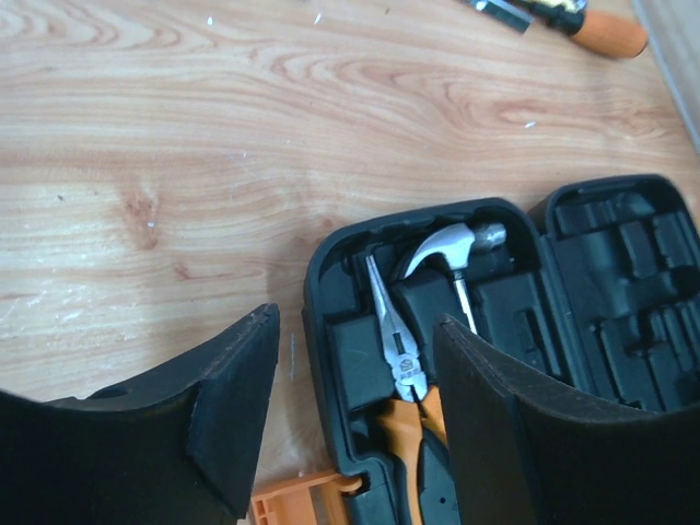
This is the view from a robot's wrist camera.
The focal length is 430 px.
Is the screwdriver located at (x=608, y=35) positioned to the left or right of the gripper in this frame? Right
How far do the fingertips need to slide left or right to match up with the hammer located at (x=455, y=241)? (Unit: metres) Right by 0.052 metres
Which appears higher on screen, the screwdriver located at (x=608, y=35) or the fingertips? The screwdriver located at (x=608, y=35)
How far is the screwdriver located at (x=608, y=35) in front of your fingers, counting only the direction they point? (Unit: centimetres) About 28.1 centimetres
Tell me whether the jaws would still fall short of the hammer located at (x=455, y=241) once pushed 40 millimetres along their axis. Yes
